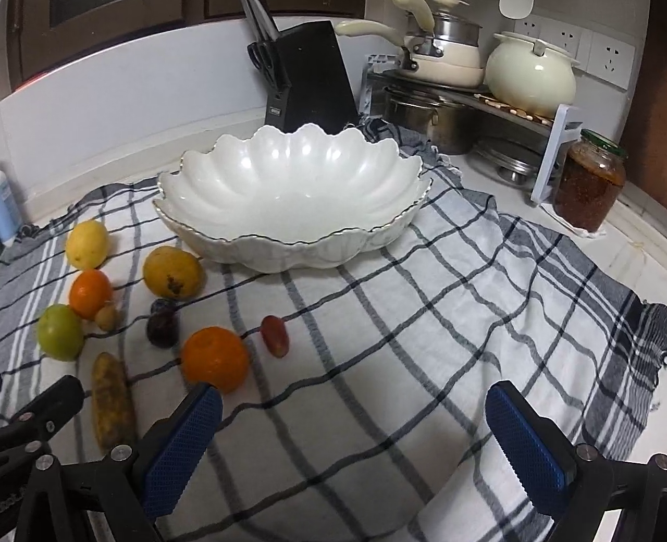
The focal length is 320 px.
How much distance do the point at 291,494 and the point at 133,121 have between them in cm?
59.5

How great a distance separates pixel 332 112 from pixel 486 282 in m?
0.41

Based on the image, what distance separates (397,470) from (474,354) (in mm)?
111

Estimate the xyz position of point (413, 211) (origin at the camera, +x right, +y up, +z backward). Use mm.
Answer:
(65, 49, -254)

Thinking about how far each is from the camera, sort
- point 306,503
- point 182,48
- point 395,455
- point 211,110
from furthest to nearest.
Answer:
point 211,110 > point 182,48 > point 395,455 > point 306,503

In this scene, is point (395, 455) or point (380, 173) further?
point (380, 173)

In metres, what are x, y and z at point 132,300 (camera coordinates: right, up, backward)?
(-0.193, -0.025, -0.264)

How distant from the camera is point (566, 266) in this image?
0.31 m

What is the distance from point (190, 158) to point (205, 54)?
0.27 m

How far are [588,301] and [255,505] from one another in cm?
35.7

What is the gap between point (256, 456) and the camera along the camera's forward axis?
168mm

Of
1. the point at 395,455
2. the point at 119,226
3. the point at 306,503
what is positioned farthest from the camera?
the point at 119,226

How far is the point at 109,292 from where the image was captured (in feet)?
0.79

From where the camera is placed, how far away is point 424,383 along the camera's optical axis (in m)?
0.21

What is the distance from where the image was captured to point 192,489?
0.483 feet

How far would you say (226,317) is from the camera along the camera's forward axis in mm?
253

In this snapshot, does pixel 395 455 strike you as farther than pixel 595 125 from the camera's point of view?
No

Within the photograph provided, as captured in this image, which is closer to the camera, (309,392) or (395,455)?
(395,455)

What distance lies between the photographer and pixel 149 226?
0.36 m

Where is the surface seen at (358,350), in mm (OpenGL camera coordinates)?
(18, -58, -230)

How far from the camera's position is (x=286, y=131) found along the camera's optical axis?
0.50 metres

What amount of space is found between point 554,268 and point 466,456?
258 millimetres

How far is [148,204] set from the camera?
1.305 ft
